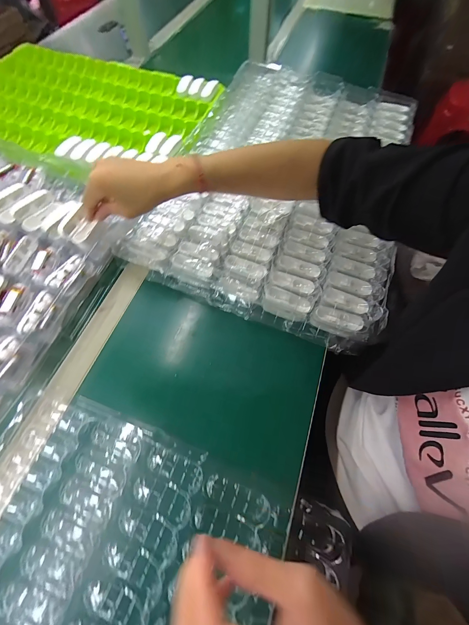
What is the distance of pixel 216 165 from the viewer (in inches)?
12.47

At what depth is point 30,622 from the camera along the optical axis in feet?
0.808

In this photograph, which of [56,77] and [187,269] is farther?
[56,77]

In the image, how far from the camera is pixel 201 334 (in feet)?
1.243

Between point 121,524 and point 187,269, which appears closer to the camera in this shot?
point 121,524

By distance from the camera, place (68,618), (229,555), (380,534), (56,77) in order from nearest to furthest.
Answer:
(229,555), (68,618), (380,534), (56,77)

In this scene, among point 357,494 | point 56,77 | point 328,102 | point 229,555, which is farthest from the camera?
point 56,77

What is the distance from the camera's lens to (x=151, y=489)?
294 mm

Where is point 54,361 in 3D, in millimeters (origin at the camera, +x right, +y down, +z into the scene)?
(-252, 68, 364)

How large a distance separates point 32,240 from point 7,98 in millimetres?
469

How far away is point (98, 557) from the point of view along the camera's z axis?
269 millimetres

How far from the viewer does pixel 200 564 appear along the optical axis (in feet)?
0.544

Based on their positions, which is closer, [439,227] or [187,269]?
[439,227]

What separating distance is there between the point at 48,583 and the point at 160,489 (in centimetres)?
12.8

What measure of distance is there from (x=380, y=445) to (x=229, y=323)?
10.42 inches

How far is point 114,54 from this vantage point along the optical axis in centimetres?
94.8

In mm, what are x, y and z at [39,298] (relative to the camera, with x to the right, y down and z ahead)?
(-269, -20, 359)

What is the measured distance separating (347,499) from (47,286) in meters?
0.526

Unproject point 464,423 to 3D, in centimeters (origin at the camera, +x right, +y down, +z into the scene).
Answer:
(19.8, 9.6, 22.4)

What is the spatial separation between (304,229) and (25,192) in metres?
0.458

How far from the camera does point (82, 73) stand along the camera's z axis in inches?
26.10

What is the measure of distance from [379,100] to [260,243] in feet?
1.485

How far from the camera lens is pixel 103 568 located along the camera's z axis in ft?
0.870
